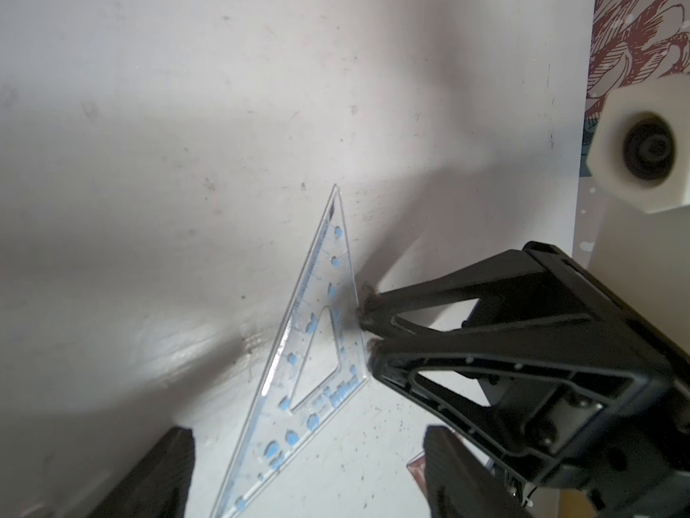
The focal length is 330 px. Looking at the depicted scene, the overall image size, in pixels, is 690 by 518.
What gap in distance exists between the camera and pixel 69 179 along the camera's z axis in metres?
0.07

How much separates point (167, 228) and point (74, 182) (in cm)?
2.2

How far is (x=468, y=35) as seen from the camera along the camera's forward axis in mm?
203

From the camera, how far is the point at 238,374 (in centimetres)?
10.5

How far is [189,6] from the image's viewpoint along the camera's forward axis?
0.08 m

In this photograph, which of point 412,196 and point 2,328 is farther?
point 412,196

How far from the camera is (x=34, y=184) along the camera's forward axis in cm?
6.0

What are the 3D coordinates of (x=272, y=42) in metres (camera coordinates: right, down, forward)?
(-0.023, -0.063, 0.098)

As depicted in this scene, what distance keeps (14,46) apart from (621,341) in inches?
6.79

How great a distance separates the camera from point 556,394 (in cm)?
12.2

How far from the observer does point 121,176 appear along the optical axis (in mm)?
72

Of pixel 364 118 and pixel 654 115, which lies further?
pixel 364 118

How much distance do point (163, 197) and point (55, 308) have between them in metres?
0.03

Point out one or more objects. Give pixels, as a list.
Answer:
- clear blue-marked triangle [306, 329]

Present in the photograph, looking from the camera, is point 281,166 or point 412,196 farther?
point 412,196

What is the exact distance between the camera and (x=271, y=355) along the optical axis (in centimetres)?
11.5

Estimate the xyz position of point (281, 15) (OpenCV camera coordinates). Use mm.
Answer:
(-20, -71, 99)

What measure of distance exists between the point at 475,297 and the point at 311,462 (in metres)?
0.10
